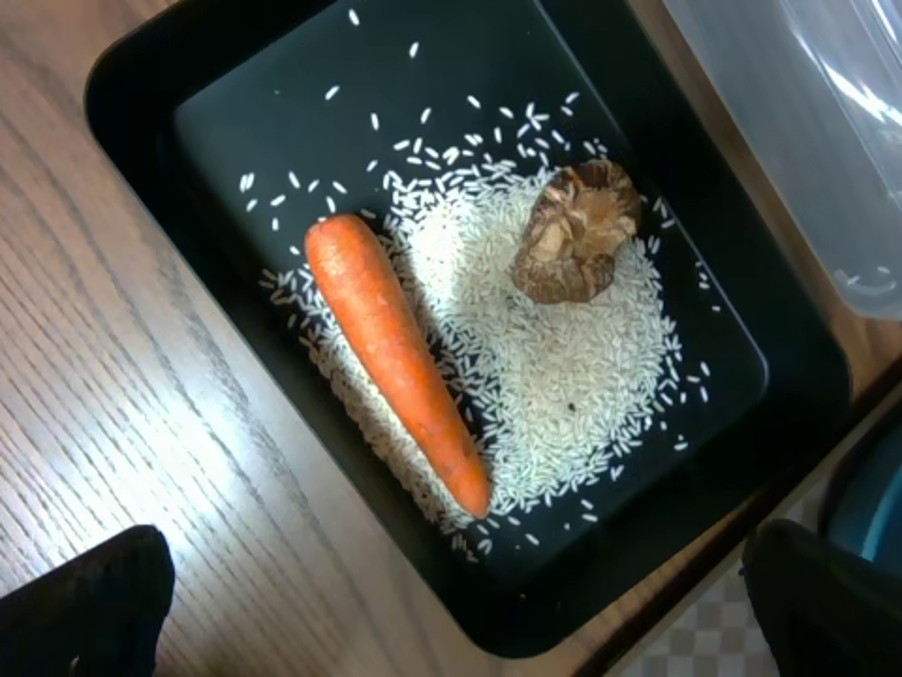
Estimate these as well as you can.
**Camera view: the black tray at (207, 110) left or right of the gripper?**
left

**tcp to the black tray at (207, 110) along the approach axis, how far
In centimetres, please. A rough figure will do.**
19

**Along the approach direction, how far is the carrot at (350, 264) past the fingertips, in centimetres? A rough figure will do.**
14

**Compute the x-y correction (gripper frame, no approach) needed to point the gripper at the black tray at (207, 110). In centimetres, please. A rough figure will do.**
left: 10; up: 5

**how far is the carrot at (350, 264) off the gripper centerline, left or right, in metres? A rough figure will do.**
left: 0.04

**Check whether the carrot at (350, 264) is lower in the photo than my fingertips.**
no

